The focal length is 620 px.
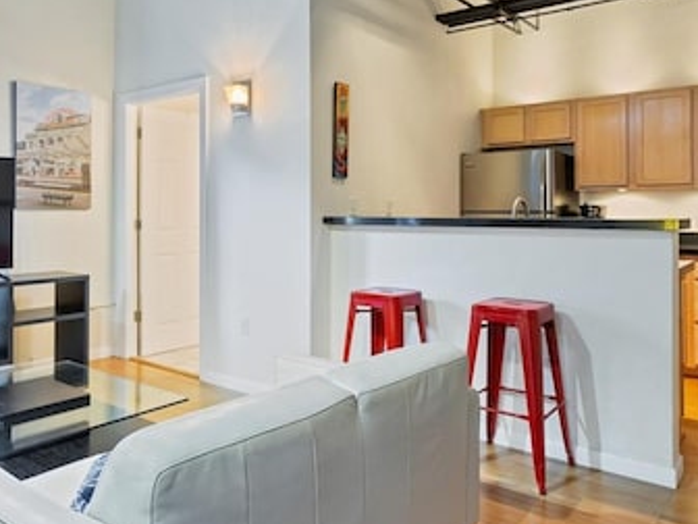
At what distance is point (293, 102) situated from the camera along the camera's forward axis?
4.09 metres

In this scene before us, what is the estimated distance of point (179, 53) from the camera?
467 centimetres

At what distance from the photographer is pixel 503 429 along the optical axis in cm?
360

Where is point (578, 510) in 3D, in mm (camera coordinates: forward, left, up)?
(2884, -950, -1033)

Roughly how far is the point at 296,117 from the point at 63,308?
218cm

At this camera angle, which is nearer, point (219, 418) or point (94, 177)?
point (219, 418)

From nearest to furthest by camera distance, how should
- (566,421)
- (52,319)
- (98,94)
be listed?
(566,421), (52,319), (98,94)

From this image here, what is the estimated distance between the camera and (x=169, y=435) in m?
1.26

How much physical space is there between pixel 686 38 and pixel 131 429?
547cm

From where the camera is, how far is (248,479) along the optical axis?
1344mm

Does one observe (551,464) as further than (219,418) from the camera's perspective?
Yes

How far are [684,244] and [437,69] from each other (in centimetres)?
246

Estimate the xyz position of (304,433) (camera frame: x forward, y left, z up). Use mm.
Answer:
(1497, 111, -393)

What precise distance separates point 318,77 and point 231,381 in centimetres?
224

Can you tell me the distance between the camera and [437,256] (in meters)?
3.77

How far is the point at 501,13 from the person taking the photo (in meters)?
4.93

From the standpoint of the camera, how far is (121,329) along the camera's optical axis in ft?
17.1

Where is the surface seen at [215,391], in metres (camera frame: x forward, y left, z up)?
(4.45, 0.96, -0.91)

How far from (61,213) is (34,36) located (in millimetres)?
1409

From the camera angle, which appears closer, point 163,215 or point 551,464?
point 551,464

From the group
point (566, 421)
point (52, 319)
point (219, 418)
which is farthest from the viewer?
point (52, 319)

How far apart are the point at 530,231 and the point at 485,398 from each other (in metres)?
0.94

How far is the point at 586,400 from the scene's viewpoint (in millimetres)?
3354
